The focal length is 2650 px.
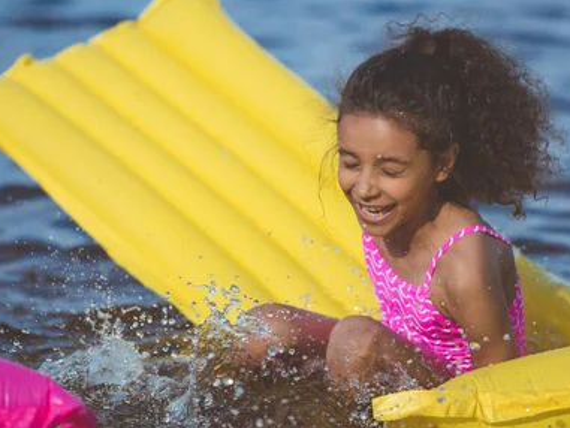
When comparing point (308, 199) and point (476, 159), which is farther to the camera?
point (308, 199)

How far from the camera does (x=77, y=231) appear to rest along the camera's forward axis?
9.11 meters

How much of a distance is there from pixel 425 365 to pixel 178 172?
189 centimetres

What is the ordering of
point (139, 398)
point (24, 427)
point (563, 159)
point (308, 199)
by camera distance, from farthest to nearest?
point (563, 159), point (308, 199), point (139, 398), point (24, 427)

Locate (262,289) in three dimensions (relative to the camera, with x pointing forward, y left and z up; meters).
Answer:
(7.20, 0.06, -0.21)

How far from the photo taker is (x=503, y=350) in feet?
19.1

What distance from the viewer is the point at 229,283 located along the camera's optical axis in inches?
282

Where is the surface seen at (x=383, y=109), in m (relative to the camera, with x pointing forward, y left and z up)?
(5.73, -0.21, 0.22)

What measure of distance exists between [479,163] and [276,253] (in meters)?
1.46

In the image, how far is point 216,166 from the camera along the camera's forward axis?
7.83 meters

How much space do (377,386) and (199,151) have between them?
202cm

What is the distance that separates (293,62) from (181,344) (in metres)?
6.26

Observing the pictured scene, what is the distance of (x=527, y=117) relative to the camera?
19.8 ft

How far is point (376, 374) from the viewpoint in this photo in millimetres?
5965

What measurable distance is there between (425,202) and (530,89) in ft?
1.32

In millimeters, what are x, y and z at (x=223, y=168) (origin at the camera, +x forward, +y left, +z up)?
(7822, 181, 135)

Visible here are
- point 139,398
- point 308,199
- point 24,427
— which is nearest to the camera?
point 24,427

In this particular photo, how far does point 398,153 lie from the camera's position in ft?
18.9

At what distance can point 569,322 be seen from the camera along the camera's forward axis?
22.7ft

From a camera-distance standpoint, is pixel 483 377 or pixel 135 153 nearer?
pixel 483 377

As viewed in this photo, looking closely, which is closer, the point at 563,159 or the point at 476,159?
the point at 476,159

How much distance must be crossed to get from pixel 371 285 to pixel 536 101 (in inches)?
49.3

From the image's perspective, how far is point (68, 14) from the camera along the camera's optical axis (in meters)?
14.8
